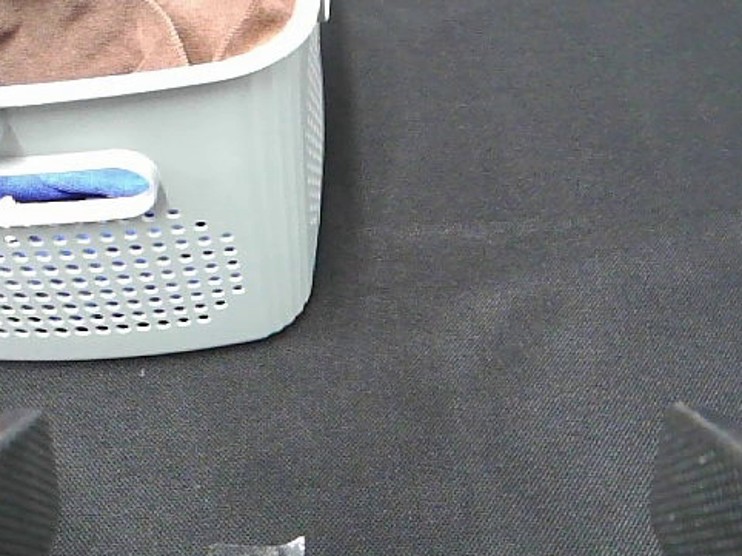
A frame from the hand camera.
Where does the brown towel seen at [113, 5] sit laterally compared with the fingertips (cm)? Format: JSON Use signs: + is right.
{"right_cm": -13.9}
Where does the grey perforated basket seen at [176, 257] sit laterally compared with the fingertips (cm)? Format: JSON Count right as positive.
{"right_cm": -8.0}
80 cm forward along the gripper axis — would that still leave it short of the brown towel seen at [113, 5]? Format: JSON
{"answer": false}
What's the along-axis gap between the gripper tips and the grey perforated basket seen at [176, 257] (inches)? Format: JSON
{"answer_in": 9.0}
